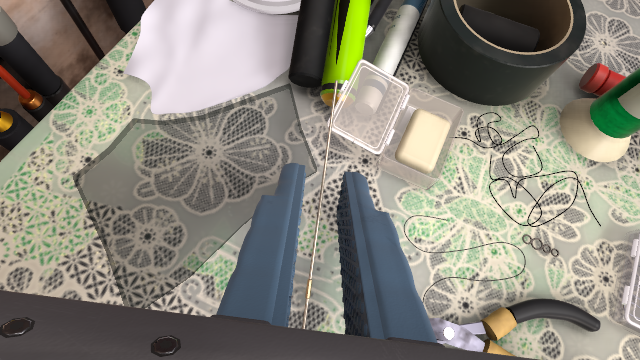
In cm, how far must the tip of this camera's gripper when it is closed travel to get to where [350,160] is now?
4.5

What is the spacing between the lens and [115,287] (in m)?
0.21

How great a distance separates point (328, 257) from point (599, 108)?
0.18 meters

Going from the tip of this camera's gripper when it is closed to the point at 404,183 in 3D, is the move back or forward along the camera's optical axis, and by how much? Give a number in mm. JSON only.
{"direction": "forward", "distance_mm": 36}

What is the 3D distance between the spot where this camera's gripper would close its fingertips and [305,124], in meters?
0.06

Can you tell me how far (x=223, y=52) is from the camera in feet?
0.87

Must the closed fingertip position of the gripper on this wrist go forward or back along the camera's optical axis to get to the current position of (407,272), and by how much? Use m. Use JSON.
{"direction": "back", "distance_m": 0.086}

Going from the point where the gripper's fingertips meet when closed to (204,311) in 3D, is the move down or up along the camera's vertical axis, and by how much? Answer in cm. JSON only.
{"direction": "down", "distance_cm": 6.2}

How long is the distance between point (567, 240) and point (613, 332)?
5.2 centimetres

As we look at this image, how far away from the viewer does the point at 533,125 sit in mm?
266

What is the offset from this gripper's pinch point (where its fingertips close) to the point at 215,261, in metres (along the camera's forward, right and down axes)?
(0.010, -0.056, 0.038)

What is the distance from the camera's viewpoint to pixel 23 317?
0.07 meters

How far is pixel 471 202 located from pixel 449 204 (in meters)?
0.01

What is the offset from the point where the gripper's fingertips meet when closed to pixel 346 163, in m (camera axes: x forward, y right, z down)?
(0.037, 0.015, -0.015)

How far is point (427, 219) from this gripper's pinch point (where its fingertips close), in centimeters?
7.0

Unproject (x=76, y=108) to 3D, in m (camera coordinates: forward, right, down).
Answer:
(0.243, -0.144, -0.042)

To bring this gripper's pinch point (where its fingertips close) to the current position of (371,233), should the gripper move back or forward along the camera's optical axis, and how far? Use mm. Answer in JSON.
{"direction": "back", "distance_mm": 67}

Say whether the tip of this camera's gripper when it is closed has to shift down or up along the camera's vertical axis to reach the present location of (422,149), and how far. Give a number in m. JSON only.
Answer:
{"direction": "up", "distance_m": 0.023}

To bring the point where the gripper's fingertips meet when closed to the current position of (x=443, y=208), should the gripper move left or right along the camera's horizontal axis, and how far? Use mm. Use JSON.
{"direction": "right", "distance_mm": 71}

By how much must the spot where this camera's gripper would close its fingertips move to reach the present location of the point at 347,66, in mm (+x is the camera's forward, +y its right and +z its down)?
(33, 15, -71)
